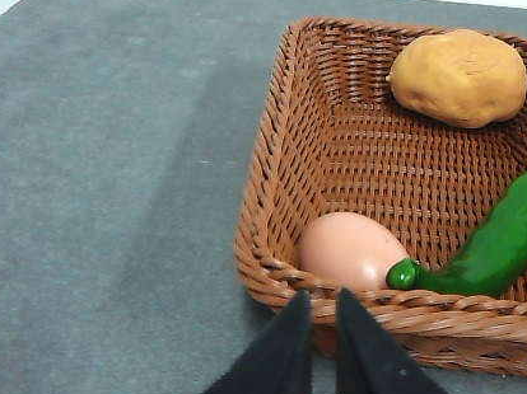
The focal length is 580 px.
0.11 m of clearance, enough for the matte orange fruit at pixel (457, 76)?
yes

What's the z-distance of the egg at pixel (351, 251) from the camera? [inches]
9.6 in

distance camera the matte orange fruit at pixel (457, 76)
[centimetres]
37.9 cm

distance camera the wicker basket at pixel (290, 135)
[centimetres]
30.6 cm

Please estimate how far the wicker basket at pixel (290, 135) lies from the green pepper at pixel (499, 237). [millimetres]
117 mm

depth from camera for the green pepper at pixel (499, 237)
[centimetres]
27.9 cm

